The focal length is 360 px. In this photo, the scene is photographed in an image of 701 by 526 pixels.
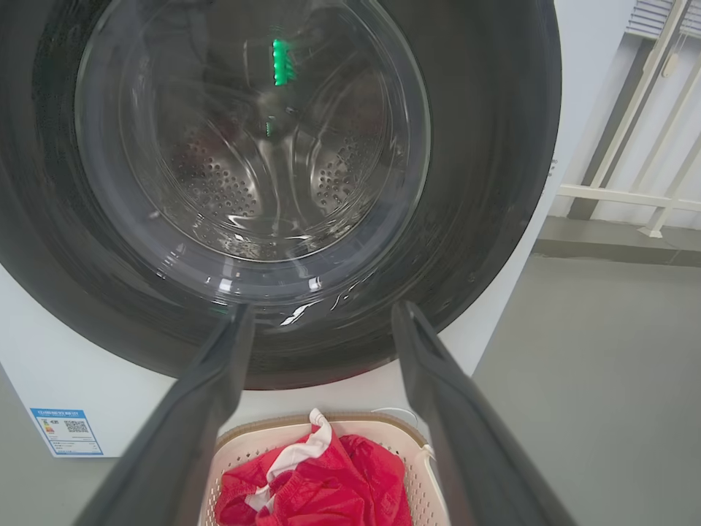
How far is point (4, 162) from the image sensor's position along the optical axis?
24.3cm

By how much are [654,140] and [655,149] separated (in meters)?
0.033

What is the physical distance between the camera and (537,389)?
773 millimetres

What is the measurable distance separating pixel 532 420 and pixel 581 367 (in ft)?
0.811

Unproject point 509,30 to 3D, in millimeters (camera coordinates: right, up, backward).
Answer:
(112, 163, -250)

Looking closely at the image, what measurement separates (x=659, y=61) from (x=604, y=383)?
1153 millimetres

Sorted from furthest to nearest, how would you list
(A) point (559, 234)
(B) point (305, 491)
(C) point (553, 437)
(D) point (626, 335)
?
(A) point (559, 234) → (D) point (626, 335) → (C) point (553, 437) → (B) point (305, 491)

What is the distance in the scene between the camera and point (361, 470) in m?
0.475

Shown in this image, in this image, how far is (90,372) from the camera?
1.303 feet

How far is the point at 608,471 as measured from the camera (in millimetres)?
629

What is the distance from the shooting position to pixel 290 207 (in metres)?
0.388

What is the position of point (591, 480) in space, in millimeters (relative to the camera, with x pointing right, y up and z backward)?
(400, -361, -610)

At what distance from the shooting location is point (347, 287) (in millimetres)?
387

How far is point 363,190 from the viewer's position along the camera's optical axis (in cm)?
37.2

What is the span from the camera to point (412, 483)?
48.1cm

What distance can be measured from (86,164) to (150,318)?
0.501 feet

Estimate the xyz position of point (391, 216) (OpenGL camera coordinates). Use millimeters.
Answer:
(43, 47, -371)

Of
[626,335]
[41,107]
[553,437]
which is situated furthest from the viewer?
[626,335]

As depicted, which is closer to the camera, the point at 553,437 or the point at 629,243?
the point at 553,437

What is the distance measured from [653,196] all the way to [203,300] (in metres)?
1.817

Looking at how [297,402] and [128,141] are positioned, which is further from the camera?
[297,402]

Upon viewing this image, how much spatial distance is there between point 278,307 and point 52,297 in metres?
0.213

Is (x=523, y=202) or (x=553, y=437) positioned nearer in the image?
(x=523, y=202)
